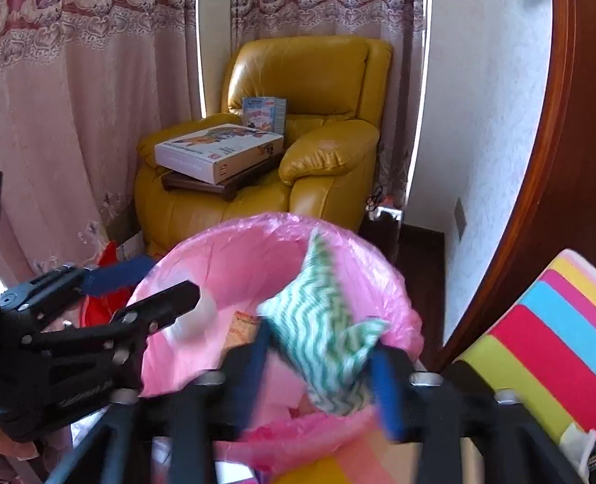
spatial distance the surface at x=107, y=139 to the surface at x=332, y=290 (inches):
48.1
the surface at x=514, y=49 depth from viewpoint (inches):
18.9
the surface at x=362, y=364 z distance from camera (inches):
3.7
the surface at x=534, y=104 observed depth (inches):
15.6
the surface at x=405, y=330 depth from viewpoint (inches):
7.4
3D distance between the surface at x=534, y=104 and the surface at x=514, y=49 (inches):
10.9
